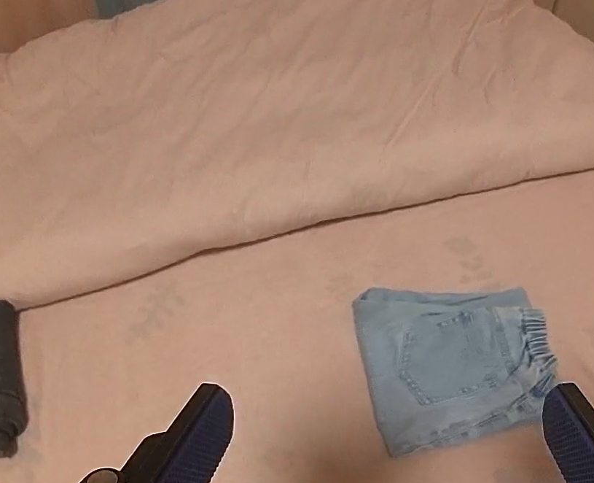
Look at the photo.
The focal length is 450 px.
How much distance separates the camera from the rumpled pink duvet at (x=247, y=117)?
702 millimeters
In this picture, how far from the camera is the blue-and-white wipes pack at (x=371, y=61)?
blue-and-white wipes pack not found
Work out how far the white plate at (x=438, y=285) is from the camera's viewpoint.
white plate not found
